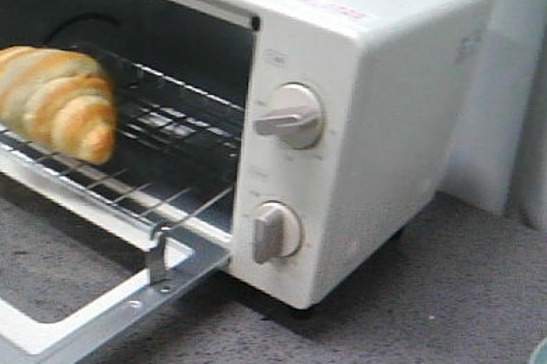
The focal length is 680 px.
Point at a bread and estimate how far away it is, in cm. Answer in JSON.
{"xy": [49, 94], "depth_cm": 45.8}
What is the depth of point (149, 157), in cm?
57.1
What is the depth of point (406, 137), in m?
0.473
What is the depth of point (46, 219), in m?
0.535
